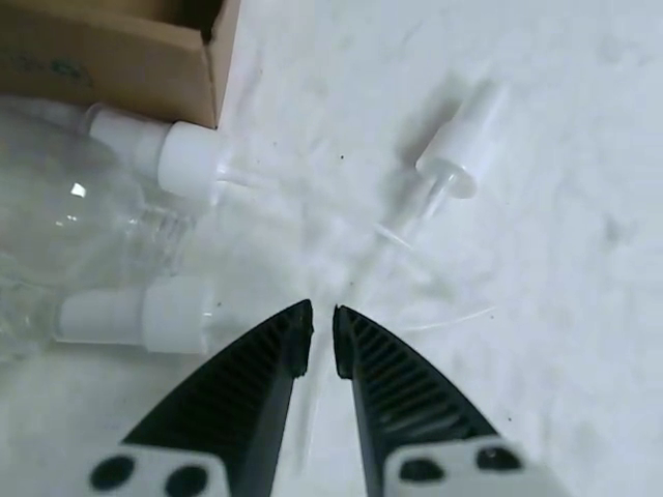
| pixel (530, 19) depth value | 0.196 metres. |
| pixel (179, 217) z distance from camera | 0.154 metres. |
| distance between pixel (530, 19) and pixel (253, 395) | 0.189 metres. |
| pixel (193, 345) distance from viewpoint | 0.139 metres. |
